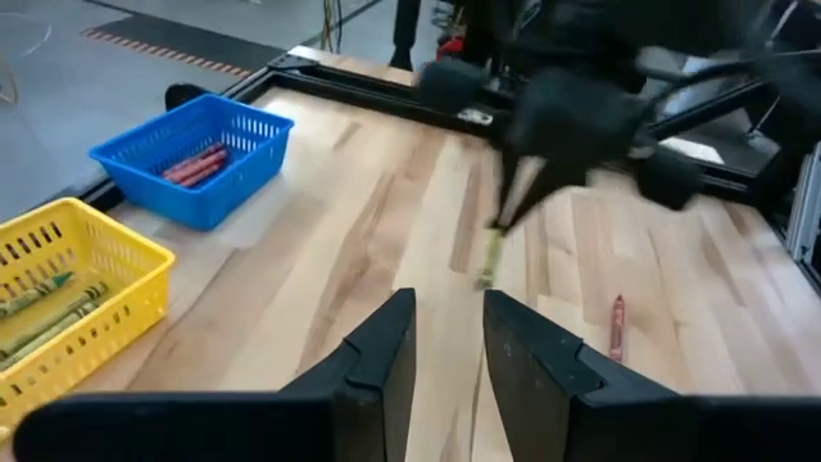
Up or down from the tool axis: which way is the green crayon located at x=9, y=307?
Down
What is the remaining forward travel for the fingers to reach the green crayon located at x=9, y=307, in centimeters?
Roughly 15.3 centimeters
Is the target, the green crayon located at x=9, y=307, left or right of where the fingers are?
Left
